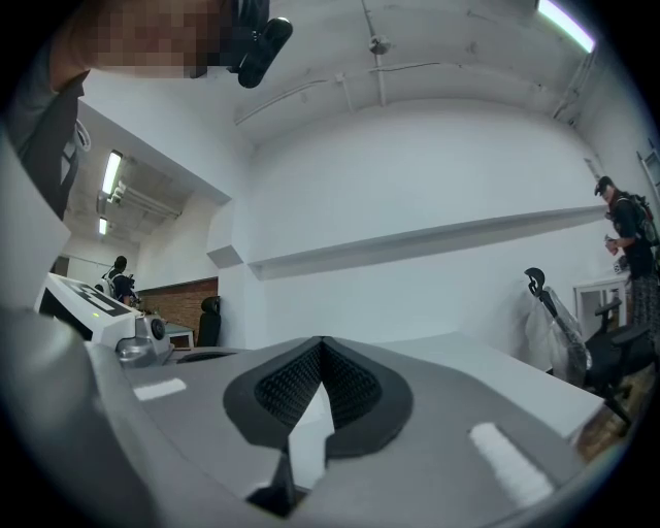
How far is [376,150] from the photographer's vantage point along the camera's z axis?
118.9 centimetres

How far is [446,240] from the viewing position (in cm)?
102.8

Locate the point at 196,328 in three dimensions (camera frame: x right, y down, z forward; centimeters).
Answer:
(-190.3, 96.4, 174.3)

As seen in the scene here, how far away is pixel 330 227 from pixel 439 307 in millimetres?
1009

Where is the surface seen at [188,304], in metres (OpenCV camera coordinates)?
(-2.173, 0.668, 1.883)

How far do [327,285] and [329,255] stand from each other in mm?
251

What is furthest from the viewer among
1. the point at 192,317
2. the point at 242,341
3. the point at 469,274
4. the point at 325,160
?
the point at 192,317

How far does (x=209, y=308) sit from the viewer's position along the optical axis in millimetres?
1298

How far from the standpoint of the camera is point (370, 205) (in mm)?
1109

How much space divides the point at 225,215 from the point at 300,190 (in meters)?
0.798

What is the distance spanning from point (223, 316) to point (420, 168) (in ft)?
7.230

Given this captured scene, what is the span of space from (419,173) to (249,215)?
1.628 metres

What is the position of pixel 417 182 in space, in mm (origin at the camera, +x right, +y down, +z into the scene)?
(683, -615, 1031)

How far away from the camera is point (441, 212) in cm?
93.5

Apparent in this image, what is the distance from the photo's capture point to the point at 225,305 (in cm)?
132.7

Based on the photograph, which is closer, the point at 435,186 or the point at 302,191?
the point at 435,186

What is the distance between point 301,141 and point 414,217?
147.5cm

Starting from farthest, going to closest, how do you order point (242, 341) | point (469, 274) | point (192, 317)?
point (192, 317), point (242, 341), point (469, 274)

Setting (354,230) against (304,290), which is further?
(304,290)

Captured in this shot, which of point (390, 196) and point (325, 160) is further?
point (325, 160)

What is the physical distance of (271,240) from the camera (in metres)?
1.327

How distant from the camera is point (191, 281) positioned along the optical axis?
68.18 inches

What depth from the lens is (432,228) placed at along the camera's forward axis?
0.961 meters
